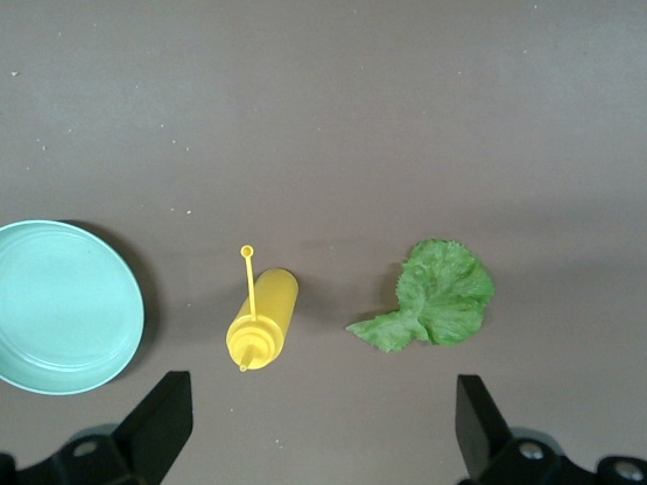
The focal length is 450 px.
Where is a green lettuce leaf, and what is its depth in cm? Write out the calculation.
Position in the image: (444, 287)
Edges: (393, 351), (473, 255)
Span in the image = sqrt((473 - 393)**2 + (351 - 255)**2) = 125 px
True span ~ 14.3 cm
Distance from the camera = focal length * true span / span in the image = 450 * 14.3 / 125 = 51.5 cm
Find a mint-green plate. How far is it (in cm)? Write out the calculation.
Position in the image: (61, 294)
Edges: (62, 223), (62, 394)
Span in the image = 394 - 223 = 171 px
True span ~ 19.4 cm
Distance from the camera = focal length * true span / span in the image = 450 * 19.4 / 171 = 51.1 cm
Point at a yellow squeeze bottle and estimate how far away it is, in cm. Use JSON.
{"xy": [255, 337], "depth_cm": 36.4}
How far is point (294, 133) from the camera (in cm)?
48.3
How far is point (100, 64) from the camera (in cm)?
46.5
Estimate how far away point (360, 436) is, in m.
0.550
